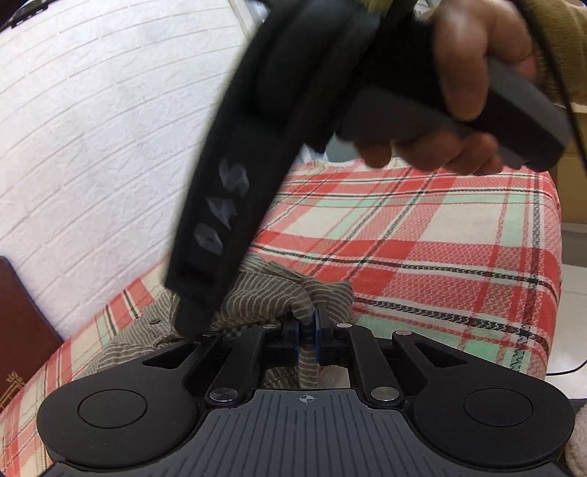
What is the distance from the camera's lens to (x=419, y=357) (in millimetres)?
74

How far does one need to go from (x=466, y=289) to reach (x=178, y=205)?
0.59m

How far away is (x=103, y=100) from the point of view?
412mm

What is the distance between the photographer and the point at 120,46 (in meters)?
0.40

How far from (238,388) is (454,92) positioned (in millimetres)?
105

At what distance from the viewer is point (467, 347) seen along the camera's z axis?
13.8 cm

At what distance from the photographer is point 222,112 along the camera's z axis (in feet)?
0.15

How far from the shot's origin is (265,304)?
0.13 meters

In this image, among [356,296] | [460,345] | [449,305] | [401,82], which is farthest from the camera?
[356,296]

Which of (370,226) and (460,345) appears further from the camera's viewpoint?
(370,226)

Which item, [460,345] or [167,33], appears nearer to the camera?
[460,345]

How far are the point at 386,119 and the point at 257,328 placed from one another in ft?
0.30

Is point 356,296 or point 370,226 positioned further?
point 370,226

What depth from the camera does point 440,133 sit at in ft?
0.27

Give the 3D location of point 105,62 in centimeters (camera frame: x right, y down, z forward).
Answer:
(-44.9, -41.7, 38.8)

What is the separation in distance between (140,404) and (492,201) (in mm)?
330

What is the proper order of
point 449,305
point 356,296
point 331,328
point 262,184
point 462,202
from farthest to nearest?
point 462,202, point 356,296, point 449,305, point 331,328, point 262,184

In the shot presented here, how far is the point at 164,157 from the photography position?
539mm

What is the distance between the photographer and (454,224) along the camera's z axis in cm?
24.8

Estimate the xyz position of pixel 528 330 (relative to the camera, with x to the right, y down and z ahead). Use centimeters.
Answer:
(14.0, 5.2, 12.2)

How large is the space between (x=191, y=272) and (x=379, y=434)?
0.06 m

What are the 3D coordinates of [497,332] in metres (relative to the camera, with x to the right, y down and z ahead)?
(0.121, 0.053, 0.134)

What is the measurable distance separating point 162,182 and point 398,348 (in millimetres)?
605
